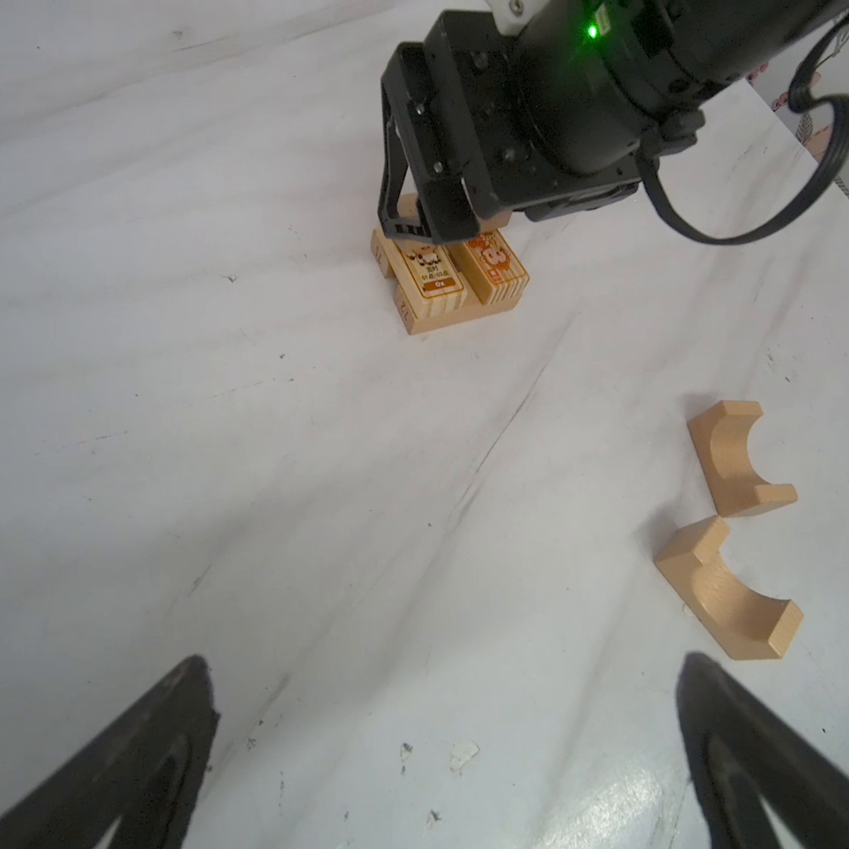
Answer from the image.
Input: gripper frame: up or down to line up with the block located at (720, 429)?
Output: down
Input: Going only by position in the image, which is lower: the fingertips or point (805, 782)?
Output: point (805, 782)
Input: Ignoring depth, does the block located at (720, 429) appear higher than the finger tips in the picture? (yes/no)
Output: yes
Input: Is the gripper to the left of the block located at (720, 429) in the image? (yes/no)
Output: yes
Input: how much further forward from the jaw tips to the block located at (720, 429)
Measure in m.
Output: about 0.189 metres
